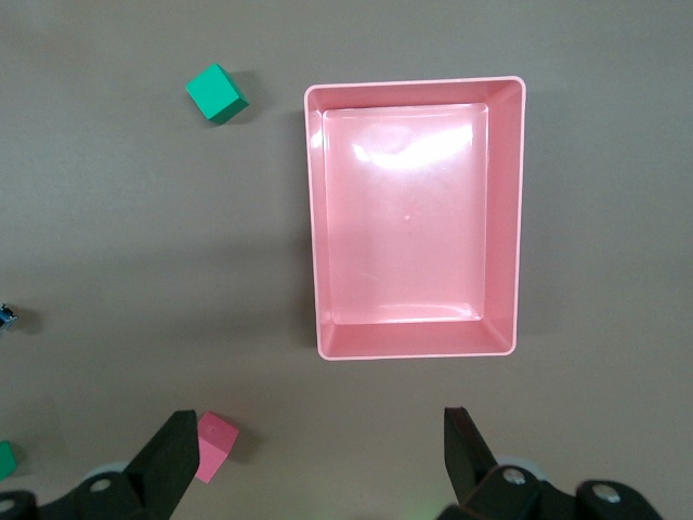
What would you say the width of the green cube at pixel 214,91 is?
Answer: Around 5.2 cm.
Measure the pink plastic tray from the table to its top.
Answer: Around 8.6 cm.
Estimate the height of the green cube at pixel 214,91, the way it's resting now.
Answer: Around 5.1 cm.
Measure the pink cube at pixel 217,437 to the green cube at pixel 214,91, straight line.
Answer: Around 47.7 cm.
